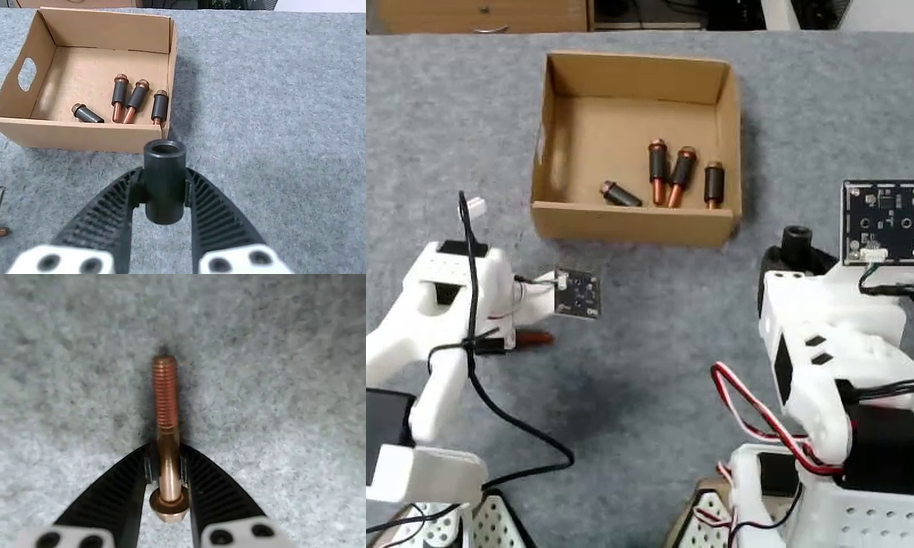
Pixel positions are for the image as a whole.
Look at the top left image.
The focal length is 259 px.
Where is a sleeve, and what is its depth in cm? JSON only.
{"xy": [164, 171], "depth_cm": 12.2}
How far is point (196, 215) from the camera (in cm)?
10.4
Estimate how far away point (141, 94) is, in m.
0.358
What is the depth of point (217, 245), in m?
0.089
